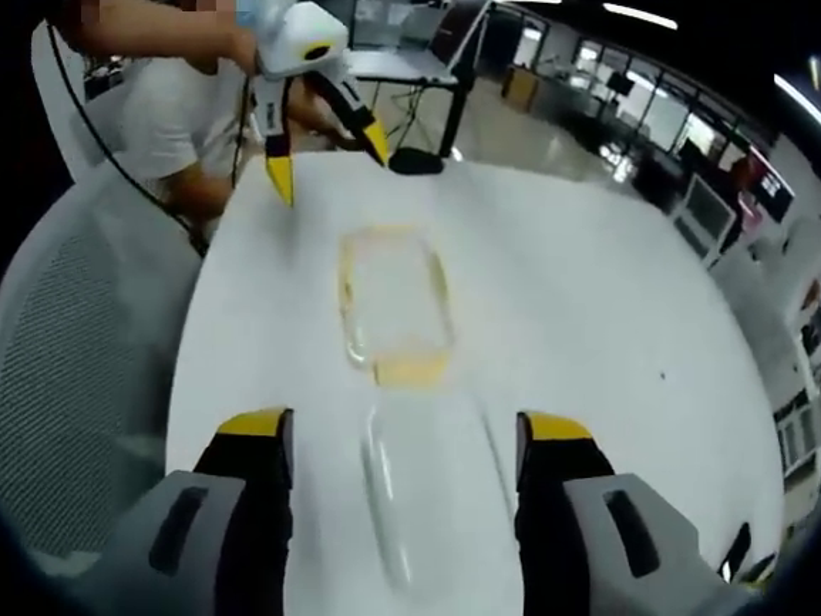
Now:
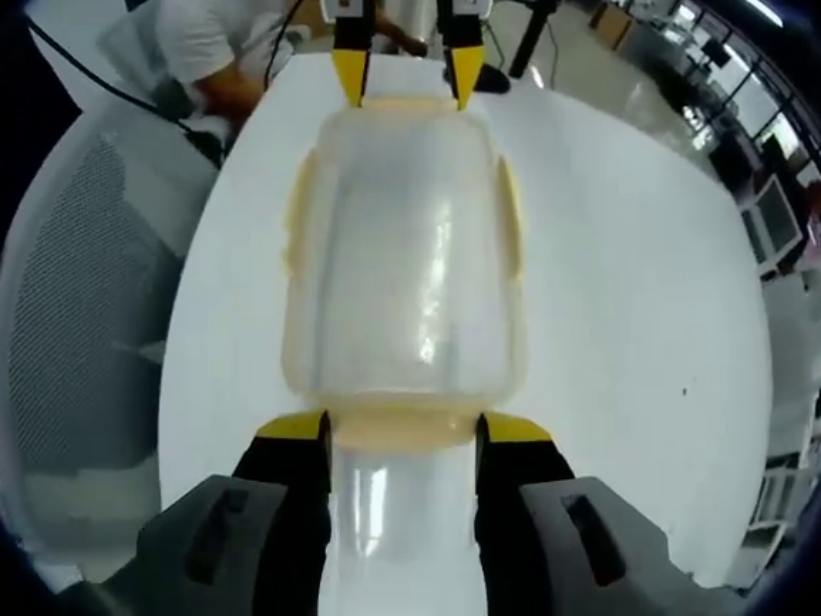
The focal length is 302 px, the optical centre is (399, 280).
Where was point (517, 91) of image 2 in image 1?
[448, 170]
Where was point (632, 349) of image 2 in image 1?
[596, 355]
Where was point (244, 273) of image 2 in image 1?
[241, 349]
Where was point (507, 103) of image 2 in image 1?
[443, 181]
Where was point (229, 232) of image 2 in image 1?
[221, 313]
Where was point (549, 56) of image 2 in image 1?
[471, 131]
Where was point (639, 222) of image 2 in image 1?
[575, 255]
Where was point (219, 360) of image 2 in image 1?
hidden
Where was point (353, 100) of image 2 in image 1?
moved
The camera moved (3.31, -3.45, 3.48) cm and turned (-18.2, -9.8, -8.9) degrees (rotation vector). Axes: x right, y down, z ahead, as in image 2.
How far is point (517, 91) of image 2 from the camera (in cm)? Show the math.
Match in image 1: (448, 170)
Lens distortion: too large to triangulate
Depth by eye ≈ 38.0 cm
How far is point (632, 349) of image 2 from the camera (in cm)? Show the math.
Match in image 1: (596, 355)
Lens distortion: too large to triangulate
Depth by eye ≈ 24.8 cm
